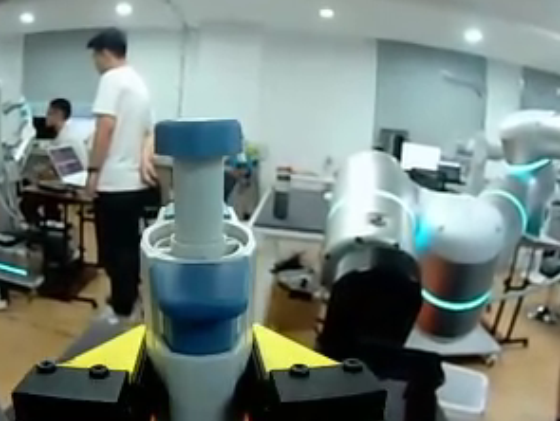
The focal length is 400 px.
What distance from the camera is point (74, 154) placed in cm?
258.1

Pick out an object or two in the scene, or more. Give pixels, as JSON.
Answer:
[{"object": "pipette", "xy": [194, 329]}]

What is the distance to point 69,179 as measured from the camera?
2.340 metres

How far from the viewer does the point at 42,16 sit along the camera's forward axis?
4.098 metres

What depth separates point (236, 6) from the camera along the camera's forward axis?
410.4cm

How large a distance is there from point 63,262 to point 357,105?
413.0 centimetres

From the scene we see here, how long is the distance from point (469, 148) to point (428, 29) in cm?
269.1

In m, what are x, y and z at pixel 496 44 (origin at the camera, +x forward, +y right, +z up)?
(4.319, 2.879, 1.983)

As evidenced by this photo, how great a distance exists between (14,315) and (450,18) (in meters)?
4.702

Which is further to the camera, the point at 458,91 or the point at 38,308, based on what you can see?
the point at 458,91

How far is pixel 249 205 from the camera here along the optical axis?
4391mm

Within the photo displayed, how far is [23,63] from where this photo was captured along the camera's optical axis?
5031mm

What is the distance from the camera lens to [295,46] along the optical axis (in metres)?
5.051

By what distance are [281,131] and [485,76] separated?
316.0 cm

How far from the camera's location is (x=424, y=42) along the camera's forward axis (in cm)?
491.3

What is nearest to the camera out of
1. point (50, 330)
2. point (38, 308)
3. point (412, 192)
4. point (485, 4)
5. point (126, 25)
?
point (412, 192)

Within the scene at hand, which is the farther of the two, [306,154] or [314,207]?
[306,154]

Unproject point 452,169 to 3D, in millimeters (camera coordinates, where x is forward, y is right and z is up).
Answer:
(5122, 2371, 499)
